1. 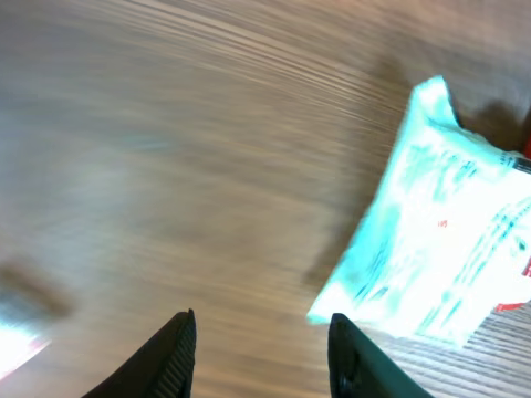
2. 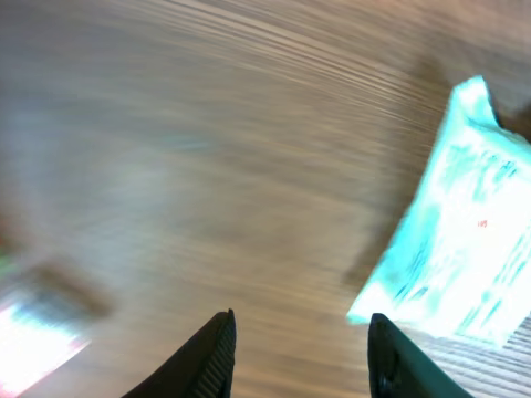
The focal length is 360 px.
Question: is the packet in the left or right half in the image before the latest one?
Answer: right

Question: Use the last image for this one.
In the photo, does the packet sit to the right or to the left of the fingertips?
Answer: right

